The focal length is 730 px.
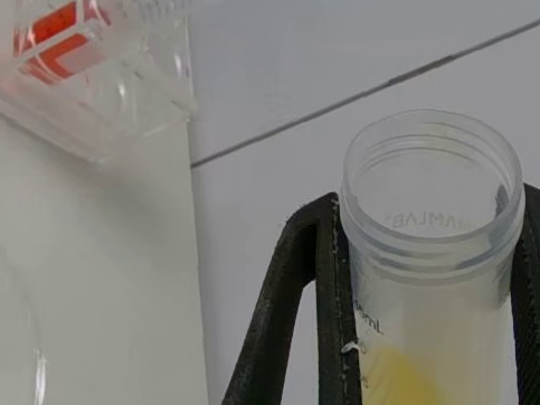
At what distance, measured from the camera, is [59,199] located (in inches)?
15.61

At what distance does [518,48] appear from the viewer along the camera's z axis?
1.403ft

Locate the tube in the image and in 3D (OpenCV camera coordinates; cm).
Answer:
[426,329], at (2.5, 2.1, 11.5)

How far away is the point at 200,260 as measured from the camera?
0.499 meters

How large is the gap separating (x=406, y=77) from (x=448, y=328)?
36.7 centimetres

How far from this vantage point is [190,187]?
516mm

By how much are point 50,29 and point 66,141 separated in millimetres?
69

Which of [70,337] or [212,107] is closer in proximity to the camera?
[70,337]

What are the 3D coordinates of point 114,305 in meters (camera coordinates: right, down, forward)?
(-0.082, 0.056, 0.405)

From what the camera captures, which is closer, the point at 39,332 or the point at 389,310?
the point at 389,310

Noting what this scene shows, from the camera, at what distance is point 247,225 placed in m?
0.488

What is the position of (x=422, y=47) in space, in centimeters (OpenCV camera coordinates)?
(9.8, -9.9, 46.5)

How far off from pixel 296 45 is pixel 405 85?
9.6 centimetres

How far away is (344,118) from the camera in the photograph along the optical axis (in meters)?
0.476

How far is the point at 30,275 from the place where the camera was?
361 mm

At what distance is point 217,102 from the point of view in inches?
21.31
